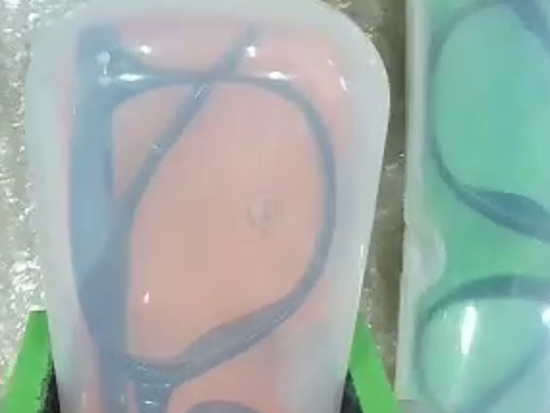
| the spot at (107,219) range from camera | 11 cm. |
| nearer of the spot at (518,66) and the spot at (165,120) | The spot at (165,120). |
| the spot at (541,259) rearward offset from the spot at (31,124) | 6 cm. |
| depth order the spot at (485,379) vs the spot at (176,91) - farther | The spot at (485,379). |
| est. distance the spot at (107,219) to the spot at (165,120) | 2 cm. |
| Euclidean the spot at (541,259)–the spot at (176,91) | 11 cm. |
